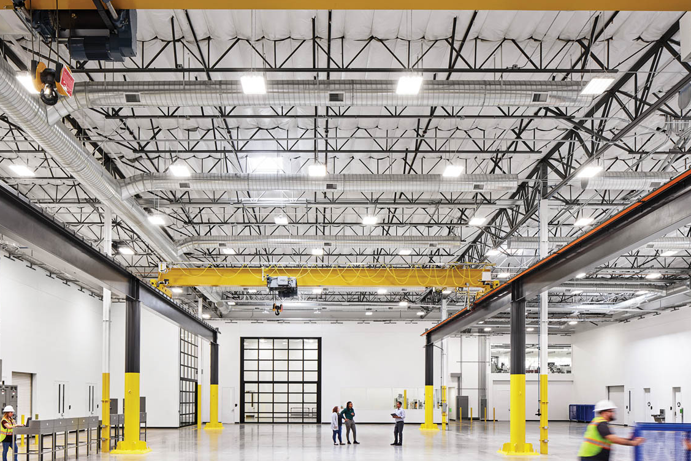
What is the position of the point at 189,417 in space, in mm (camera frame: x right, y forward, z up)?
(-10972, 52160, -13124)

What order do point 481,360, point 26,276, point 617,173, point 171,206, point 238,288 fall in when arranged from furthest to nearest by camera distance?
point 481,360, point 238,288, point 26,276, point 171,206, point 617,173

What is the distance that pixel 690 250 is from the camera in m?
36.3

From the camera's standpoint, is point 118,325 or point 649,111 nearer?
point 649,111

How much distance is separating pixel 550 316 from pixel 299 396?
66.0 ft

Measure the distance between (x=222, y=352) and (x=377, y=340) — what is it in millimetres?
11537

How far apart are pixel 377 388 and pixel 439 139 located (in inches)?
1338

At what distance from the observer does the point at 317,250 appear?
114 ft

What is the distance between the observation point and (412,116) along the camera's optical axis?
20160 mm

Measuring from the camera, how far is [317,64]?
58.2 feet

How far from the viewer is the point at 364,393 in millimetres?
54049

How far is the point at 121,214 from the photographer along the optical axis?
2329 centimetres

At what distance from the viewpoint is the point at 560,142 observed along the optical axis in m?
22.7

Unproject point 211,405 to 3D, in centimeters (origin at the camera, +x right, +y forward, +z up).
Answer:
(-835, 4625, -1091)

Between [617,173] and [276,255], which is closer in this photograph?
[617,173]

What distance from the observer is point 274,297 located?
49854 millimetres

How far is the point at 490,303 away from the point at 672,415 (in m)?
22.7

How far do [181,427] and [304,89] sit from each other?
1453 inches

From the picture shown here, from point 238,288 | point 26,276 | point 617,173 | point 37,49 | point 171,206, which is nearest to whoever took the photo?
point 37,49

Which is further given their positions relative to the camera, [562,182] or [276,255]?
[276,255]

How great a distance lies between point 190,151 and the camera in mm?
22270

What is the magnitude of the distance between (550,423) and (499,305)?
32.2 meters

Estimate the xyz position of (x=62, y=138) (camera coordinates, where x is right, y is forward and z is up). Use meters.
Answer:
(-6.37, 16.34, 2.06)
